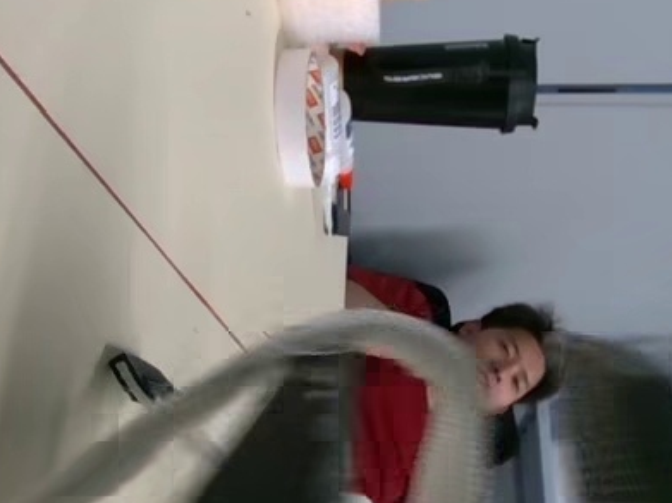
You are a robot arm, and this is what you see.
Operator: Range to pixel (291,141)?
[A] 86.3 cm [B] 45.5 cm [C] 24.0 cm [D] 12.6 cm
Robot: [B] 45.5 cm
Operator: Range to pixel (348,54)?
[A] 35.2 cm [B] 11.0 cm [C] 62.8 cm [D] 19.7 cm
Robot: [C] 62.8 cm
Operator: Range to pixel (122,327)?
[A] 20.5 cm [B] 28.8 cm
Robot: [A] 20.5 cm
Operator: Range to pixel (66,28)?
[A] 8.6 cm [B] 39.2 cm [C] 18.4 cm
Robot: [C] 18.4 cm
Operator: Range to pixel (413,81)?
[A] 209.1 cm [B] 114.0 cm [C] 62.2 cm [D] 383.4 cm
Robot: [C] 62.2 cm
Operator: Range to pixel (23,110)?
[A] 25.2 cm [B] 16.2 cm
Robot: [B] 16.2 cm
